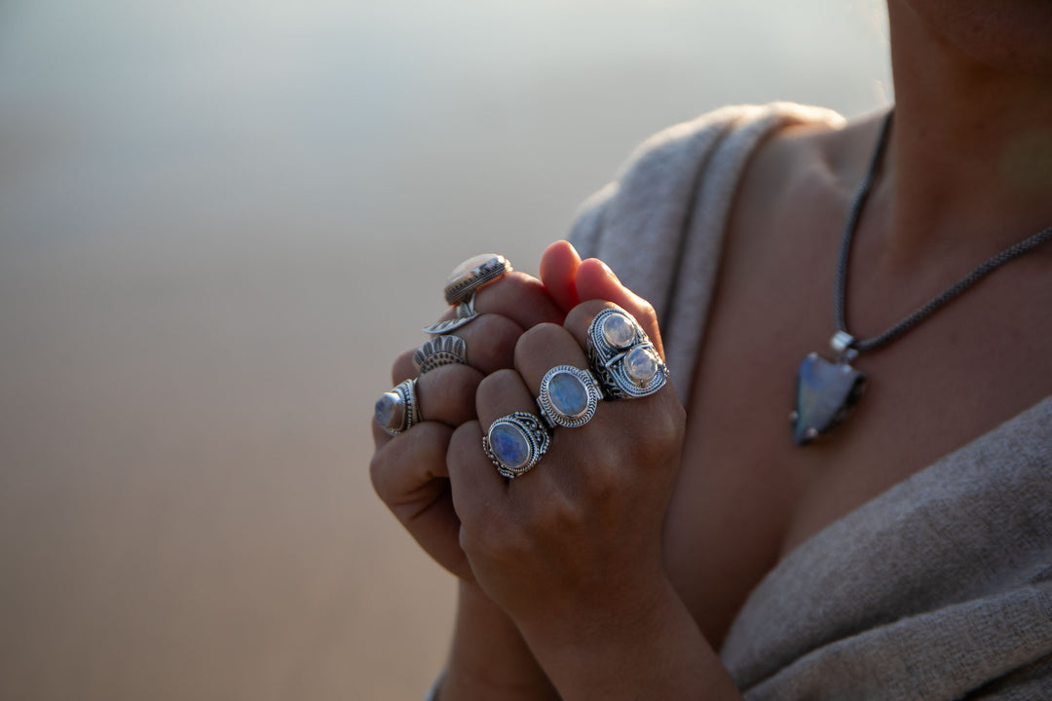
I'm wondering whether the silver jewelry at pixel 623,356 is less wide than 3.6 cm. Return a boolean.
True
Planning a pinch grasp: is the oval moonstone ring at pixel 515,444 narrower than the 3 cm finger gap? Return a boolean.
True
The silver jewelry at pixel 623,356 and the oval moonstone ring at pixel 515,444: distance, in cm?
3.9 cm.
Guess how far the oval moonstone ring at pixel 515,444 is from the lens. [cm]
28.1 cm.
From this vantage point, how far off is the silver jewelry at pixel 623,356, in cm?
28.5 cm.
